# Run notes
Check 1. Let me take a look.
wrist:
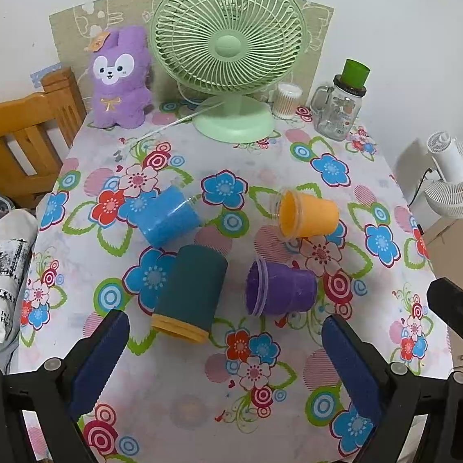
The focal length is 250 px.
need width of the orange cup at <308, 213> around 0.061 m
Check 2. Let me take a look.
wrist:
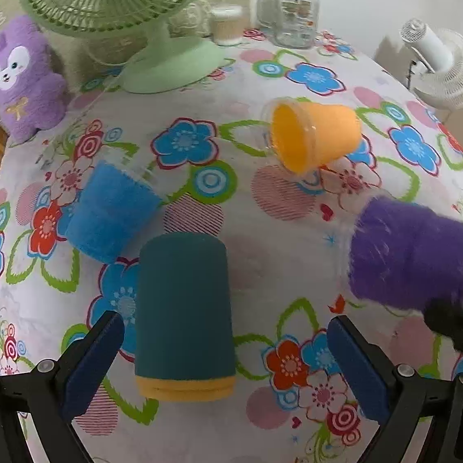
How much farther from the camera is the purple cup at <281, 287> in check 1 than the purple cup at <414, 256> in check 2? 0.169 m
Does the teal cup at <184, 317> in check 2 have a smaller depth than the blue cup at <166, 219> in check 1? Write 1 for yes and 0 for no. 1
